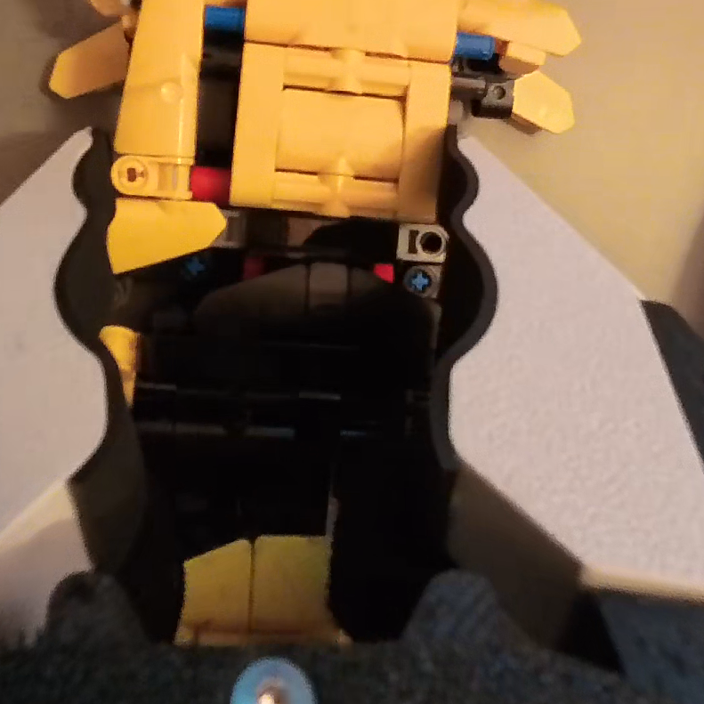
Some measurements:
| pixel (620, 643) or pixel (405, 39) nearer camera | pixel (620, 643) |
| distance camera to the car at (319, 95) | 5.1 inches |
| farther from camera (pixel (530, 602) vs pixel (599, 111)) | pixel (599, 111) |
